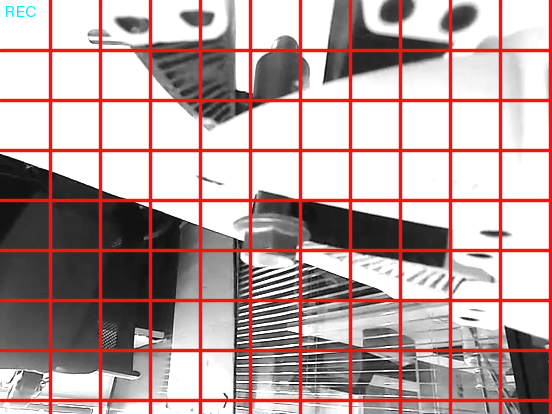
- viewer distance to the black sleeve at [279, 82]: 12 cm.
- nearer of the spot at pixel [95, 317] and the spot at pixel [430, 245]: The spot at pixel [430, 245].
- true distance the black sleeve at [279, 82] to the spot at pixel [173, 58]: 4 cm.
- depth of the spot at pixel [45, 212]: 44 cm.
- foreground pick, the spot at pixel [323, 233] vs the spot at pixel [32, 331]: The spot at pixel [323, 233].
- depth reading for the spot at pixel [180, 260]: 146 cm.
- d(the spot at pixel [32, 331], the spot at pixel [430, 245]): 44 cm.
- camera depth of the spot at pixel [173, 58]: 9 cm.
